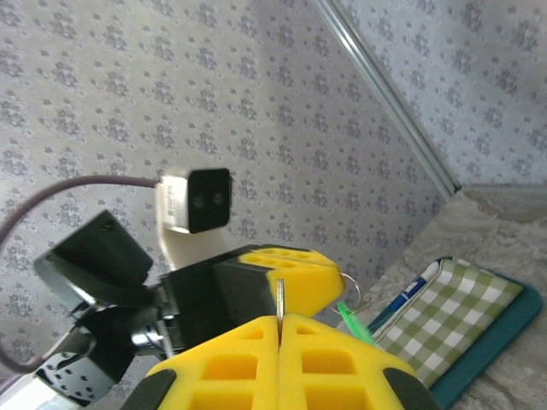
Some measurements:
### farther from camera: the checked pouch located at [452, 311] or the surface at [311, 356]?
Farther: the checked pouch located at [452, 311]

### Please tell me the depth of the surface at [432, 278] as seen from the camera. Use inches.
26 inches.

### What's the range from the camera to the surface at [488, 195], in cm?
75 centimeters, roughly.

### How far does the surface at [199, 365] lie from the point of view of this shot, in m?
Roughly 0.07 meters from the viewpoint.

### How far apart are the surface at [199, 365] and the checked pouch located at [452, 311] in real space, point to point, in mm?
Around 609 millimeters, point to point.

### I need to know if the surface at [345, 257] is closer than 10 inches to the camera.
nope

